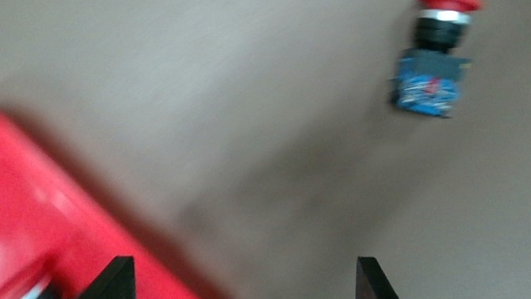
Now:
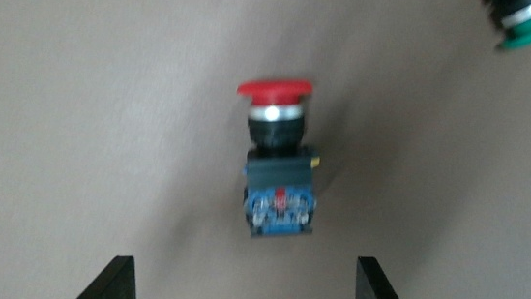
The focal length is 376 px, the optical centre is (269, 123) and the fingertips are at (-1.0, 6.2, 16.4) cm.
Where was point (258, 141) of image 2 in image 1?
[427, 36]
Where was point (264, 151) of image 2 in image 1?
[431, 44]
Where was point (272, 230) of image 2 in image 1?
[414, 109]
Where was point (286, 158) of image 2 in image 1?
[447, 54]
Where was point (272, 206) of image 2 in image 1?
[423, 90]
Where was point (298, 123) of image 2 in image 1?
[464, 29]
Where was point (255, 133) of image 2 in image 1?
[426, 29]
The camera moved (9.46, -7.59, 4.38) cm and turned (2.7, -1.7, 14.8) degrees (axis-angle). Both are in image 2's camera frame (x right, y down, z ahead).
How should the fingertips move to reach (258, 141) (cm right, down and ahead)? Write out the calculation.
Match in image 1: (427, 36)
Lens distortion: small
With the camera's turn undone = (427, 36) rotated by (-2.7, 1.7, -14.8) degrees = (413, 15)
Disparity in x = 413 - 258 = 155 px
Pixels from centre = 413 - 269 = 144 px
Depth = (focal length × move right - pixels from centre × move ahead) / disparity = (376 × 9.46 - 144 × 4.38) / 155 = (3556.96 - 630.72) / 155 = 2926.24 / 155 = 18.9 cm
Right of the camera = (x - centre x) × depth / focal length = (258 - 269) × 18.9 / 376 = -0.6 cm
Down from the camera = (y - centre y) × depth / focal length = (141 - 123) × 18.9 / 376 = 0.9 cm
From the fingertips = (right, down, depth) - fingertips = (-0.6, 0.9, 18.9) - (-1.0, 6.2, 16.4) = (0.4, -5.3, 2.5) cm
Would the fingertips close on that exact spot? no
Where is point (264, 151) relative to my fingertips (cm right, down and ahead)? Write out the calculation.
Match in image 1: (431, 44)
Lens distortion: small
With the camera's turn undone = (431, 44) rotated by (-2.7, 1.7, -14.8) degrees = (419, 21)
Disparity in x = 419 - 264 = 155 px
Pixels from centre = 419 - 269 = 150 px
Depth = (focal length × move right - pixels from centre × move ahead) / disparity = (376 × 9.46 - 150 × 4.38) / 155 = (3556.96 - 657) / 155 = 2899.96 / 155 = 18.7 cm
Right of the camera = (x - centre x) × depth / focal length = (264 - 269) × 18.7 / 376 = -0.2 cm
Down from the camera = (y - centre y) × depth / focal length = (151 - 123) × 18.7 / 376 = 1.4 cm
From the fingertips = (right, down, depth) - fingertips = (-0.2, 1.4, 18.7) - (-1.0, 6.2, 16.4) = (0.8, -4.8, 2.3) cm
Would the fingertips close on that exact spot? no
